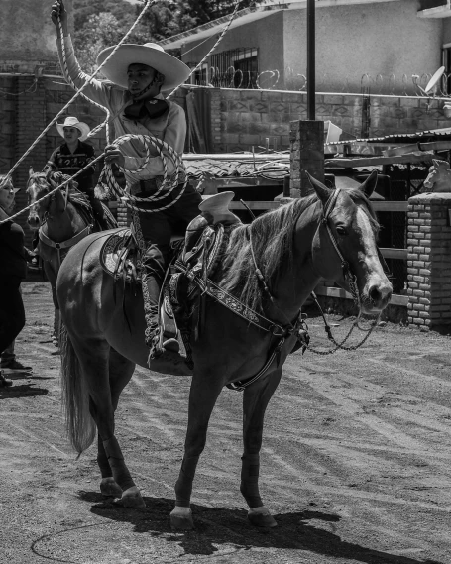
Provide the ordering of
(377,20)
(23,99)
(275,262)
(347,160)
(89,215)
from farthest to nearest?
(377,20), (23,99), (347,160), (89,215), (275,262)

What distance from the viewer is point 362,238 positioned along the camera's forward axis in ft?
17.9

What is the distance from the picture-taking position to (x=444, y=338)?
46.2 ft

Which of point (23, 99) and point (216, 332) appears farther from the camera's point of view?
point (23, 99)

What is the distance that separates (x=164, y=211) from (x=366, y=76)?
23729mm

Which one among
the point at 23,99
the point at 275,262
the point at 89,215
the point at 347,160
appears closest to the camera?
the point at 275,262

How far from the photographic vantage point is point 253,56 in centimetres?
3164

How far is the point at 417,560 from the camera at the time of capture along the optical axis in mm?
5619

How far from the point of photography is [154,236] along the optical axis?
647 centimetres

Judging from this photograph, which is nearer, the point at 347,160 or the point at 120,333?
the point at 120,333

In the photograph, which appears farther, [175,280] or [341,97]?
[341,97]

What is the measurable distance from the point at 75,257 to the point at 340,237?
238 cm

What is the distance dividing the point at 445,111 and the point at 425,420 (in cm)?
1874

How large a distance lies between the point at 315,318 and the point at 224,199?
1027 centimetres

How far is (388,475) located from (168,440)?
191 centimetres

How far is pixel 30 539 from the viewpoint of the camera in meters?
5.92

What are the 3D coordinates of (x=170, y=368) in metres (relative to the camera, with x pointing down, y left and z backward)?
(0.52, 0.33, -6.42)

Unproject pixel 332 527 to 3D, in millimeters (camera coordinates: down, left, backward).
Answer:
(1445, -629, -6232)

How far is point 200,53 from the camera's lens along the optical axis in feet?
114

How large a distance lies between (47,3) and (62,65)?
19473mm

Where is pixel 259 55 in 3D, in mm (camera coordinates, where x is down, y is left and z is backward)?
(-6698, -994, -31199)

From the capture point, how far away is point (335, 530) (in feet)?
20.3

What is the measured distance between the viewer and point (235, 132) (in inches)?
1022
